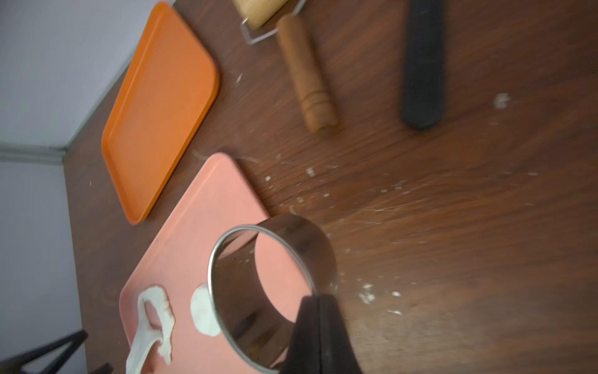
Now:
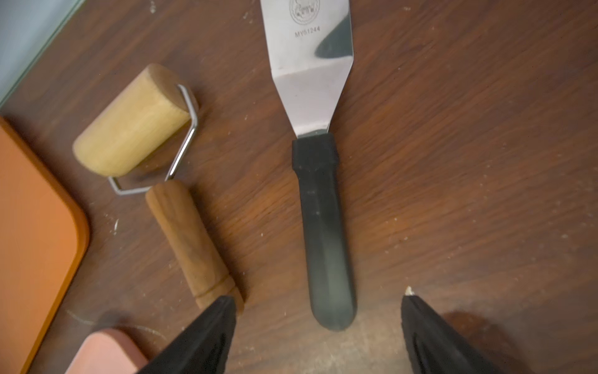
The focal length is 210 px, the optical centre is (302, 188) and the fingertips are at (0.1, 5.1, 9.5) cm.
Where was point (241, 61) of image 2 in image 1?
out of view
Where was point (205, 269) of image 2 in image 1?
[314, 79]
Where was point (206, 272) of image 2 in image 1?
[315, 81]
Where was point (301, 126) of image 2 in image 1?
out of view
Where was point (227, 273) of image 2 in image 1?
[328, 92]
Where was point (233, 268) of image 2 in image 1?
[331, 95]
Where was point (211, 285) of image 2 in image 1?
[318, 91]
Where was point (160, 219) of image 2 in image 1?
[286, 43]
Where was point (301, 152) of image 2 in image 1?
out of view
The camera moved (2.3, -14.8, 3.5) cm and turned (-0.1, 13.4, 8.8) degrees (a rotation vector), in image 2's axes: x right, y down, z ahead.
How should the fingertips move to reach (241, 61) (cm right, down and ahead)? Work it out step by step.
In image 1: out of view, so can't triangulate
Depth ≈ 17.0 cm
Right of the camera ≈ -5.0 cm
Down from the camera ≈ -9.6 cm
Offset = (right, down, depth) − fingertips = (-5.0, -9.6, 17.0) − (0.1, 5.1, 9.5) = (-5.1, -14.7, 7.5) cm
Is that point where the fingertips would close? no
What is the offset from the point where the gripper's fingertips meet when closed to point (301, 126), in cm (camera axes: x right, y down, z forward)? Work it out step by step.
In image 1: out of view, so can't triangulate
Depth ≈ 15.4 cm
Right of the camera ≈ -0.1 cm
Down from the camera ≈ -4.2 cm
Offset = (right, down, depth) − fingertips = (-0.1, -4.2, 15.4) − (0.1, 5.1, 9.5) = (-0.2, -9.3, 5.9) cm
Is that point where the fingertips would close? no
